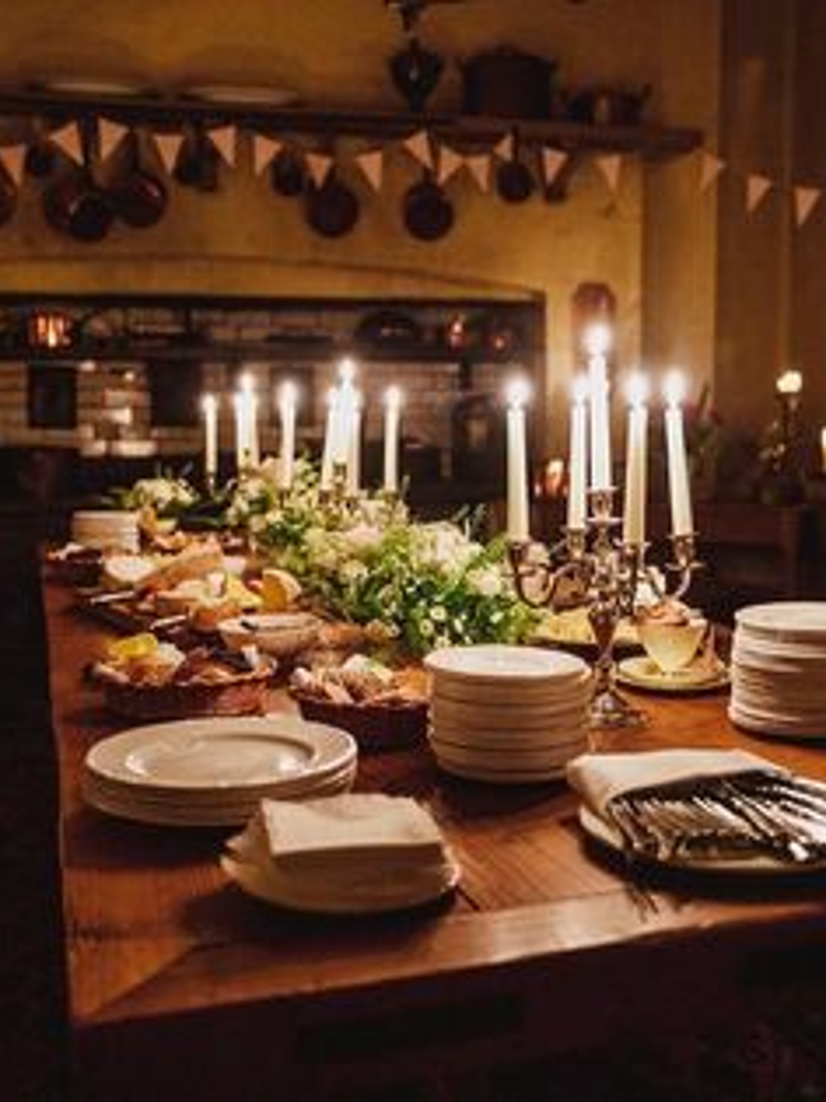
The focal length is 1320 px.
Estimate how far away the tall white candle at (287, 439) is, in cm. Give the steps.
Edge pixels: (287, 379), (287, 485)
Real size ~ 28.9 cm
Size in the image = 485 - 379 = 106 px
Depth = focal length * real size / size in the image = 1320 * 28.9 / 106 = 359.9 cm
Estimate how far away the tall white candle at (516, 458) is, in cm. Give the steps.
Edge pixels: (517, 374), (516, 542)
Real size ~ 24.1 cm
Size in the image = sqrt((517 - 516)**2 + (542 - 374)**2) = 168 px
Depth = focal length * real size / size in the image = 1320 * 24.1 / 168 = 189.4 cm
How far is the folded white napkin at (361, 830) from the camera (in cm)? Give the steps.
Edge pixels: (258, 834), (439, 827)
Real size ~ 16.3 cm
Size in the image = sqrt((439 - 258)**2 + (834 - 827)**2) = 181 px
Depth = focal length * real size / size in the image = 1320 * 16.3 / 181 = 118.9 cm
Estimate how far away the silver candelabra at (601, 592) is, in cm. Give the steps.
Edge pixels: (601, 489), (601, 725)
Real size ~ 33.4 cm
Size in the image = 725 - 489 = 236 px
Depth = focal length * real size / size in the image = 1320 * 33.4 / 236 = 186.8 cm
